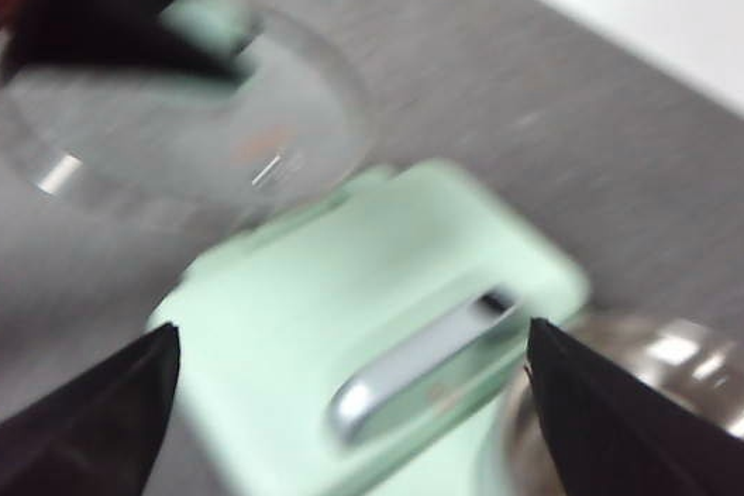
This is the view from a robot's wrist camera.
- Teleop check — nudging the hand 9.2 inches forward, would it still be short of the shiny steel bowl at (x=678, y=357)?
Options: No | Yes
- No
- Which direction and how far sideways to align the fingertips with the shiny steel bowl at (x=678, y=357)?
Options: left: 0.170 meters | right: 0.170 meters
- right: 0.170 meters
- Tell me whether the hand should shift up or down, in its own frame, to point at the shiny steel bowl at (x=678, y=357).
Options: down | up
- down
